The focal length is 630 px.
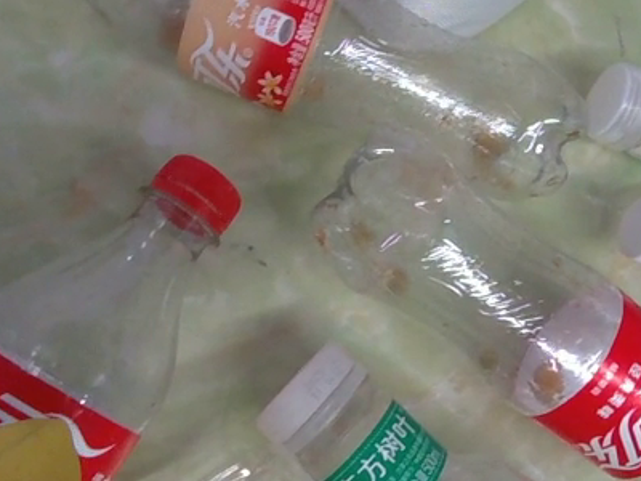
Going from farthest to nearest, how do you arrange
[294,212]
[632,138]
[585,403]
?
[632,138] → [294,212] → [585,403]

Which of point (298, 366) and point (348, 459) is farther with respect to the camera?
point (298, 366)

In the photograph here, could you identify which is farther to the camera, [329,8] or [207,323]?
[207,323]

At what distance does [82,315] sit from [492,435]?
0.171m

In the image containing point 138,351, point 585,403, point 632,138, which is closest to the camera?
point 138,351

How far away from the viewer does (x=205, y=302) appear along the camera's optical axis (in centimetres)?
24.8

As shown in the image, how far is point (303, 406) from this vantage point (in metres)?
0.211

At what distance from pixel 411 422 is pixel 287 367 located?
0.055m

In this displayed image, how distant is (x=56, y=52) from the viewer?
0.846ft

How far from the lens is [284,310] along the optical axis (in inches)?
10.03

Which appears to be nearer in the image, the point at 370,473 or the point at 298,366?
the point at 370,473

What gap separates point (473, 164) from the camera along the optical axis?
257mm

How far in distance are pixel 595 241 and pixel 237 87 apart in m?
0.189

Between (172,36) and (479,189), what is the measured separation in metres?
0.139

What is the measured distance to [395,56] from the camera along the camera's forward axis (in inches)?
9.43

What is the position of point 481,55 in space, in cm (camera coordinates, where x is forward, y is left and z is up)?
(25.5, -6.7, 7.7)

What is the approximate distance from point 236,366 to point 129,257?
0.064 m

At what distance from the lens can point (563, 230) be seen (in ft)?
0.987

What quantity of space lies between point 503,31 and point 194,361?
228mm

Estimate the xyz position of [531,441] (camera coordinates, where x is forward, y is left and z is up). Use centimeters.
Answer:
(26.8, -9.1, -8.7)

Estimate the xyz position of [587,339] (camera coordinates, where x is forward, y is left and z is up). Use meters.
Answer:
(0.221, -0.097, -0.036)

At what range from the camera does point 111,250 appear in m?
0.207

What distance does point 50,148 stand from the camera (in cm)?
24.8
